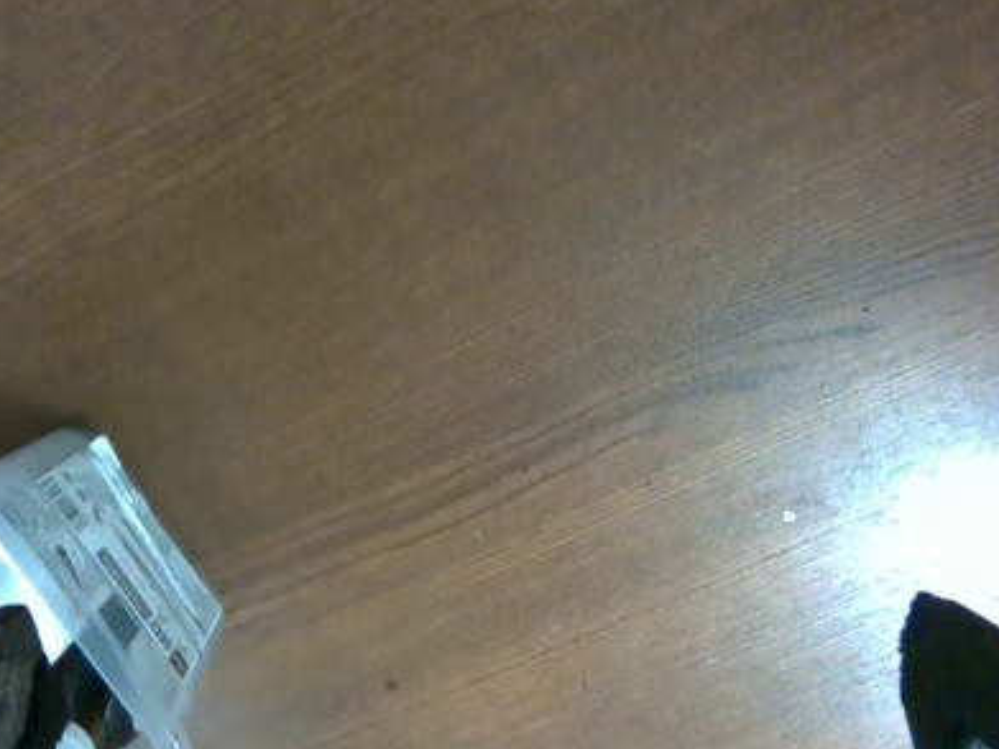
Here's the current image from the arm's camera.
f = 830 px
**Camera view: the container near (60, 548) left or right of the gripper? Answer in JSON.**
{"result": "left"}

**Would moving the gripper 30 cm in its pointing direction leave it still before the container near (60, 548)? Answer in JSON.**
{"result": false}

